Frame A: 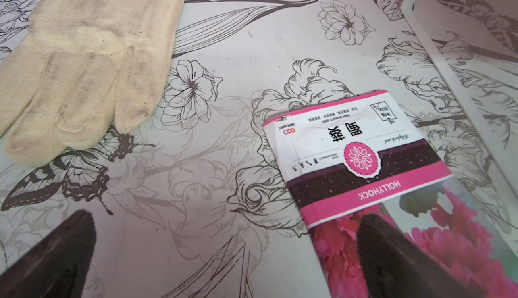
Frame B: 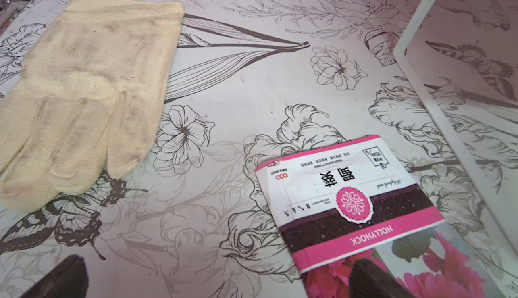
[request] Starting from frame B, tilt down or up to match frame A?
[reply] down
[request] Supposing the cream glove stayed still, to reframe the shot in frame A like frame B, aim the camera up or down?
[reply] up
